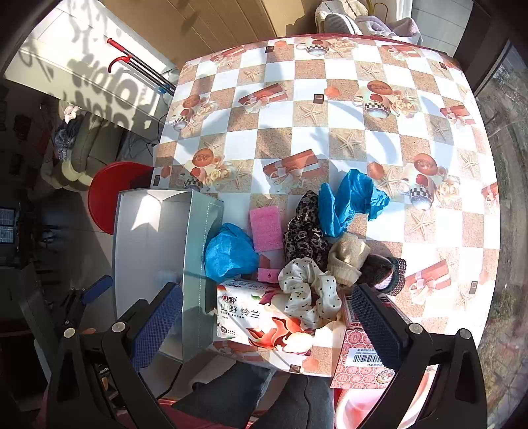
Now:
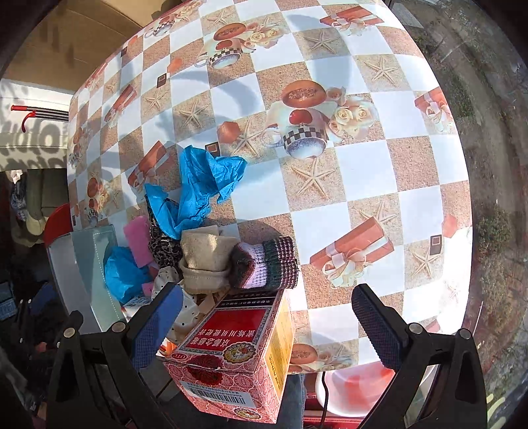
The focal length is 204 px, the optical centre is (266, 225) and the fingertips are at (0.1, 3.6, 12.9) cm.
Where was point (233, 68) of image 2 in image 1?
[383, 122]
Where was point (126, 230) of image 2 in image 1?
[256, 213]
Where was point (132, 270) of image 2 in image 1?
[247, 252]
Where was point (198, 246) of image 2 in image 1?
[355, 247]
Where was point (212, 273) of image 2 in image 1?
[356, 270]
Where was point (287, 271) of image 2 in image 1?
[401, 281]
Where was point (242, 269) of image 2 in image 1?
[384, 272]
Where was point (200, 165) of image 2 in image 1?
[361, 188]
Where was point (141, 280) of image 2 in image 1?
[252, 263]
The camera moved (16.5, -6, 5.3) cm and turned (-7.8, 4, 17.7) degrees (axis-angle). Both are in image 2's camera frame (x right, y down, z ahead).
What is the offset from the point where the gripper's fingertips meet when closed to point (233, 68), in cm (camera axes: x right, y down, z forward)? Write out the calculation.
In image 1: (383, 122)
Lens distortion: too large to triangulate
Estimated depth ≈ 21.5 cm
Right of the camera ≈ -4.4 cm
Down from the camera ≈ -21.5 cm
Offset = (right, down, depth) - fingertips = (-4.4, -21.5, 21.5) - (0.1, 3.6, 12.9) = (-4.5, -25.1, 8.6) cm
Between the fingers? no
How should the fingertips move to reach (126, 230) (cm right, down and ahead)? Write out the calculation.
In image 1: (256, 213)
Lens distortion: too large to triangulate
Estimated depth ≈ 26.3 cm
Right of the camera ≈ -21.7 cm
Down from the camera ≈ 0.7 cm
Offset = (right, down, depth) - fingertips = (-21.7, 0.7, 26.3) - (0.1, 3.6, 12.9) = (-21.8, -2.9, 13.4) cm
Between the fingers? no
